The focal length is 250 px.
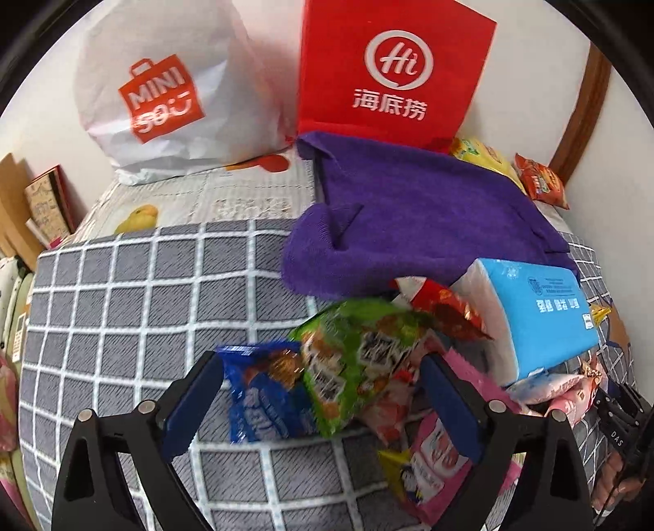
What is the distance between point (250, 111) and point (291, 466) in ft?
1.08

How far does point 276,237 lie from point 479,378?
0.574 ft

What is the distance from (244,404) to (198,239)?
0.14 meters

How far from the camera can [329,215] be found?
186mm

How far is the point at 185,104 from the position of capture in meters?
0.18

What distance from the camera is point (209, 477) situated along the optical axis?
10.2 centimetres

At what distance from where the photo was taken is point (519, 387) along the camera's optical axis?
10.1cm

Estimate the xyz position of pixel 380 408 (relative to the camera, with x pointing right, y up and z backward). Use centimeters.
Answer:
(3.3, -7.0, -12.7)

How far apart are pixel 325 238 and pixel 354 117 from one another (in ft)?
0.70

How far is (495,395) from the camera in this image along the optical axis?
96 millimetres

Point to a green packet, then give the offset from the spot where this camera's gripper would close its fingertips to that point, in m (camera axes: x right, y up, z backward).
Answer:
(360, 355), offset (0.017, 0.003, 0.024)

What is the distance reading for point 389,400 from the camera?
12.7 cm

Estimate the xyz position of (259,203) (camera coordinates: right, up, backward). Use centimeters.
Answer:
(-6.3, 8.1, -23.6)

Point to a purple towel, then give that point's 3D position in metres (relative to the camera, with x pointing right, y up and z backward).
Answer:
(417, 217), at (0.100, 0.071, -0.246)

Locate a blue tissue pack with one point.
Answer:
(544, 315)

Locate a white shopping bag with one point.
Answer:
(164, 94)

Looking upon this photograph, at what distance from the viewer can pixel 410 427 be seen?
13.3cm

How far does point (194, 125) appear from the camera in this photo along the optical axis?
0.678 ft

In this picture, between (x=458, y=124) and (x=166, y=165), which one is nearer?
(x=166, y=165)

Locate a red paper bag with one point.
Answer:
[388,70]

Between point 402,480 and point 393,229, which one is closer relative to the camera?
point 402,480

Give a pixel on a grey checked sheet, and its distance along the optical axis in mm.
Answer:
(123, 294), 155 mm

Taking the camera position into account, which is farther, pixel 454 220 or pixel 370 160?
pixel 370 160
